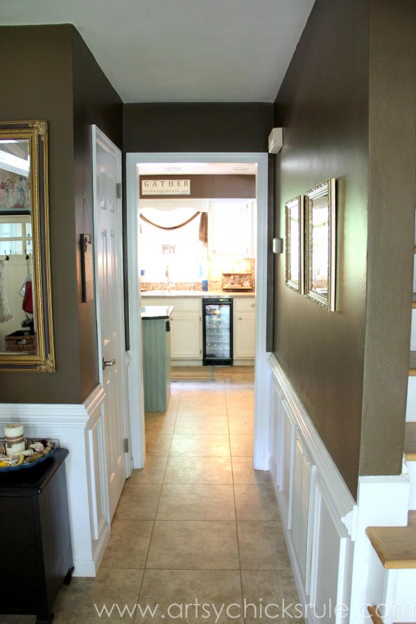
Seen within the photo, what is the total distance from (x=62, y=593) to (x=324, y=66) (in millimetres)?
2506

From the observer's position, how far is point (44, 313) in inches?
80.9

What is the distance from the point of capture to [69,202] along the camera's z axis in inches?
79.0

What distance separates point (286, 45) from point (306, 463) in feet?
6.37

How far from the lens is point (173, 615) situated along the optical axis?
204 cm

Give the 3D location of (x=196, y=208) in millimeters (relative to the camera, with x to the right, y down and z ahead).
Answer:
(-162, -1469, 6613)

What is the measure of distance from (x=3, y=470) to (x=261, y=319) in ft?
6.17

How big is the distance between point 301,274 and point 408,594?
121 cm

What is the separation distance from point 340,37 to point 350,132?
0.38 m

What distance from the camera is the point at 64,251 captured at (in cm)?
204

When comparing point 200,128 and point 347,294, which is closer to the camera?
point 347,294

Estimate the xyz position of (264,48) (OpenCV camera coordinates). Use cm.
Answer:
(28, -129, 228)

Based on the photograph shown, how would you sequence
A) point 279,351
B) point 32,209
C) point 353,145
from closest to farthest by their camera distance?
point 353,145
point 32,209
point 279,351

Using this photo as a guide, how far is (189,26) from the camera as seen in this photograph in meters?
2.03

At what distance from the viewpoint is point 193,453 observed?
3.63 meters

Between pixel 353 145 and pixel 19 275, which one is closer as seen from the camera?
pixel 353 145

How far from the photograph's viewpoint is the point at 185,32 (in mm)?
2084

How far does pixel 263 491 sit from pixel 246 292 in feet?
11.9

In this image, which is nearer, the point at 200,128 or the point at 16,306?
the point at 16,306

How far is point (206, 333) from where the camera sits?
6.29 metres

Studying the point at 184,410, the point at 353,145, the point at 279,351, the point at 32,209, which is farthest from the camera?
the point at 184,410

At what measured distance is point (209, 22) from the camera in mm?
1997

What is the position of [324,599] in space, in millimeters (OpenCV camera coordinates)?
(416, 1029, 1671)
